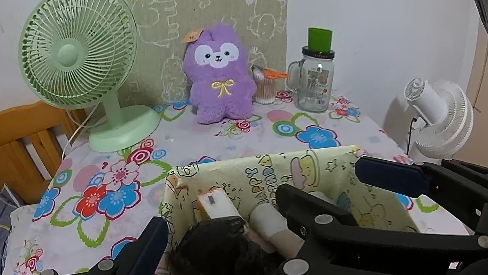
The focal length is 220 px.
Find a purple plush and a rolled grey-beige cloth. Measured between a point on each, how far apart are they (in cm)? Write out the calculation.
Purple plush: at (220, 78), depth ≈ 41.4 cm
Rolled grey-beige cloth: at (270, 223), depth ≈ 18.9 cm
Difference in the image plane ≈ 22.4 cm
Depth difference = 41.4 − 18.9 = 22.5 cm
Total distance = √(difference in the image plane² + depth difference²) = √(22.4² + 22.5²) = 31.7 cm
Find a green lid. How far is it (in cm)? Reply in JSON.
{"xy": [320, 40], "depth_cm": 38.2}
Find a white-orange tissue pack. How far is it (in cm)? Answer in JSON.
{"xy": [214, 205], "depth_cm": 18.7}
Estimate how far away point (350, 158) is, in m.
0.22
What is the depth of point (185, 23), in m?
0.43
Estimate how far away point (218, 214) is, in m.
0.18
